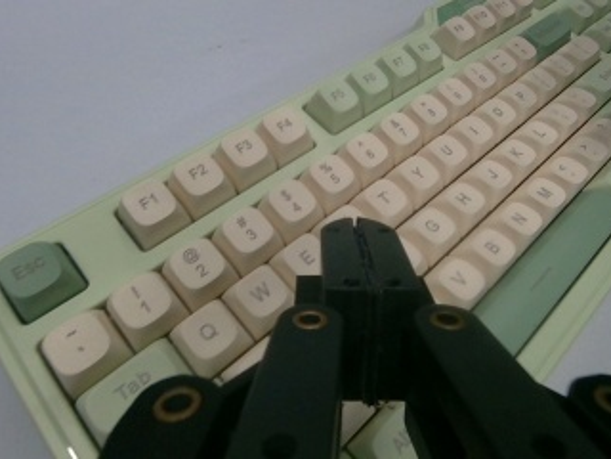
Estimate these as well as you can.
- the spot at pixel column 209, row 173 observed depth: 14.3 centimeters
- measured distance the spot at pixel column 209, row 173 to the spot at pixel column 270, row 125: 3.1 centimeters
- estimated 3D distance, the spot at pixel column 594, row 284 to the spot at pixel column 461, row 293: 5.5 centimeters
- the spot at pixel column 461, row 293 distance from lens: 13.2 centimeters
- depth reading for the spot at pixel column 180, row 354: 12.0 centimeters
